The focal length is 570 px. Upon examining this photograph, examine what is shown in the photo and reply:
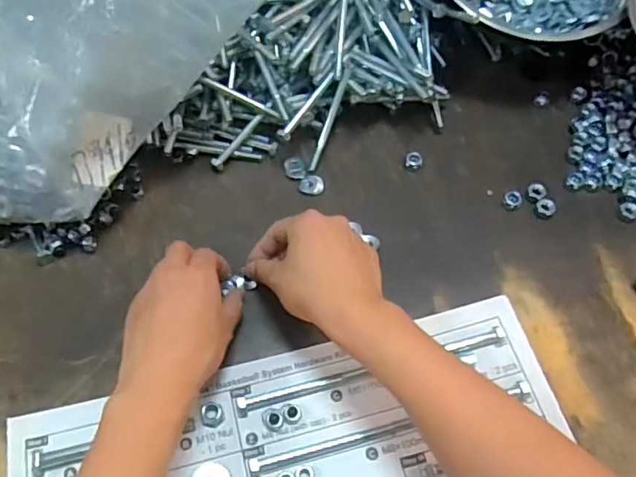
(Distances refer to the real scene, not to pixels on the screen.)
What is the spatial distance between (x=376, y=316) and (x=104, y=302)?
241 millimetres

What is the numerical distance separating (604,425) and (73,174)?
1.497 ft

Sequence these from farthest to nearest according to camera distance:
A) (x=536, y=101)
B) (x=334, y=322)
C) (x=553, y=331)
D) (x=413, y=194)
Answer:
(x=536, y=101) → (x=413, y=194) → (x=553, y=331) → (x=334, y=322)

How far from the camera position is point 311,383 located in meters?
0.443

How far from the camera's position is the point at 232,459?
0.416 m

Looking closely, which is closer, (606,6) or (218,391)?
(218,391)

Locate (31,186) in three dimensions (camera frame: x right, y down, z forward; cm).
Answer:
(-23.5, -4.3, 46.5)

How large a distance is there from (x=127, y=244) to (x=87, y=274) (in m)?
0.042

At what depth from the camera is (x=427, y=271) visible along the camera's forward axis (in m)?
0.499

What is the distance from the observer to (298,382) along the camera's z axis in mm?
444

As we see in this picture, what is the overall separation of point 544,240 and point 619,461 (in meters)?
0.186

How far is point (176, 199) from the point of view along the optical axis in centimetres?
52.8

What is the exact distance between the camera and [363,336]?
1.209 feet

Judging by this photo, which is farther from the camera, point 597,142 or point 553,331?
point 597,142

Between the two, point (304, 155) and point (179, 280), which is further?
point (304, 155)

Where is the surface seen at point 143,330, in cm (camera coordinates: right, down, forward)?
(-11.8, 6.3, 38.7)

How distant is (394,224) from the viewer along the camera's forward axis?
522 mm

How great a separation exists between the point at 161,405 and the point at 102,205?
0.749 feet

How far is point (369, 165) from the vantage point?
0.552 metres

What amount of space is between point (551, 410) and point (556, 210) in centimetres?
18.8

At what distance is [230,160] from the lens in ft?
1.791

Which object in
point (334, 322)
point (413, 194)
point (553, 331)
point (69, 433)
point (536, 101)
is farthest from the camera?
point (536, 101)

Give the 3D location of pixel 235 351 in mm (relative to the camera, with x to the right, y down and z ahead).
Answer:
(-66, 90, 458)
